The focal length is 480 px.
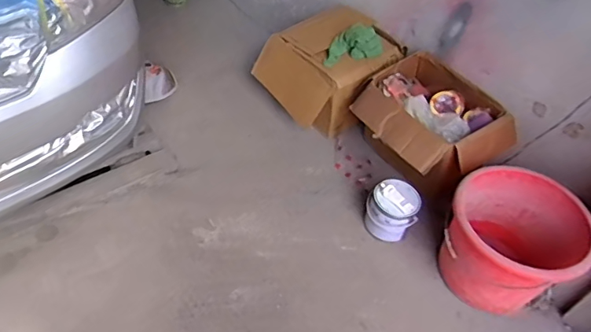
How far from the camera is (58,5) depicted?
1.091 m

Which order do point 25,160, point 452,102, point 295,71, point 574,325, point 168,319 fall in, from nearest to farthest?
point 25,160 → point 168,319 → point 574,325 → point 452,102 → point 295,71

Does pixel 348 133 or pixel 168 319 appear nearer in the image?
pixel 168 319

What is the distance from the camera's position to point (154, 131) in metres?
2.048

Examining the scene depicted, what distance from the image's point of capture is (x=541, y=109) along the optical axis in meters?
1.745

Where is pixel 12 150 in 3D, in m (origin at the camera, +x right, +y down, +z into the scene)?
(-0.744, -0.038, 1.180)

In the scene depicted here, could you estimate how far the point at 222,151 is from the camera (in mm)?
2053

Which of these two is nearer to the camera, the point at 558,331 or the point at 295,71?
the point at 558,331

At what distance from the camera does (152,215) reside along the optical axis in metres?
1.744

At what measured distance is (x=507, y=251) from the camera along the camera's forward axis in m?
1.833

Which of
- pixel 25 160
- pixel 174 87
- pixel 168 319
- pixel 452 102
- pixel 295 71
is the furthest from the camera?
pixel 174 87

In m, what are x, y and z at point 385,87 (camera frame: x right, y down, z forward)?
(0.338, -0.300, 1.872)

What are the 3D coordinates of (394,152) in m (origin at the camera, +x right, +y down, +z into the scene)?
(0.351, -0.052, 1.797)

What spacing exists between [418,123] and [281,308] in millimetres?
801

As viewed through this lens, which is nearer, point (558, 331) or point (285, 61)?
point (558, 331)

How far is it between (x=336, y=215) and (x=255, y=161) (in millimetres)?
410

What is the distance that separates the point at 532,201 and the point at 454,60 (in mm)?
647

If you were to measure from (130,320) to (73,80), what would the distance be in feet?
2.399

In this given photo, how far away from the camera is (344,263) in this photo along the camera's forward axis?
1.682 meters

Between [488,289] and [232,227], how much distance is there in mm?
843

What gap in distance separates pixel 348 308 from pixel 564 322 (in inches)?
26.76

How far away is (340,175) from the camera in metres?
2.028

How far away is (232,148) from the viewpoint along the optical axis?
2.073 meters
